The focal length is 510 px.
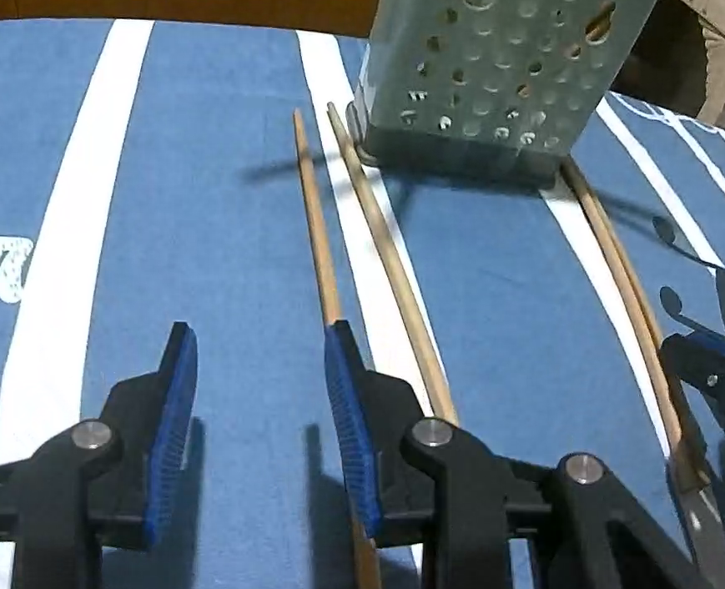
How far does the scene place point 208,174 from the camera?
227 mm

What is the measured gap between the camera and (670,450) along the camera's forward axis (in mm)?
204

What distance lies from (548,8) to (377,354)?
169mm

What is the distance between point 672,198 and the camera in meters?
0.35

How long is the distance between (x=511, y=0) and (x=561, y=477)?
196mm

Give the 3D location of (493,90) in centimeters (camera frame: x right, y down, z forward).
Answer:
(6.8, -9.8, 23.5)

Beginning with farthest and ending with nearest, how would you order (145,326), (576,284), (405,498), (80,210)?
1. (576,284)
2. (80,210)
3. (145,326)
4. (405,498)

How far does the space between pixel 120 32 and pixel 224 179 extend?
163 mm

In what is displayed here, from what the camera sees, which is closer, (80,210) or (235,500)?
(235,500)

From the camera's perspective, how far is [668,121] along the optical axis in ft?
1.48

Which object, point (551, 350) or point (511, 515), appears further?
point (551, 350)

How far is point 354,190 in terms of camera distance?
9.76 inches

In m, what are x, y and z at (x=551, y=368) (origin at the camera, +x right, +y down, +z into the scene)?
(0.083, 0.034, 0.214)

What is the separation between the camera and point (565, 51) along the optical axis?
21.8cm

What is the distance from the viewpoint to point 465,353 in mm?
206

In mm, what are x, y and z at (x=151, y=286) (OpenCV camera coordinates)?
(-80, -2, 183)

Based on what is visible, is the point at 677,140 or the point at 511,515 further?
the point at 677,140

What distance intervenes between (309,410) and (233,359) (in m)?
0.03

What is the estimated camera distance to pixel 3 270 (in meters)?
0.17

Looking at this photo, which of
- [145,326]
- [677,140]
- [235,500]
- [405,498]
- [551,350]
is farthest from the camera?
[677,140]

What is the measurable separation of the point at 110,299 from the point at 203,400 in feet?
0.17

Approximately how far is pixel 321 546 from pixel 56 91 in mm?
265

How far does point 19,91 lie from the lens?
0.23 metres
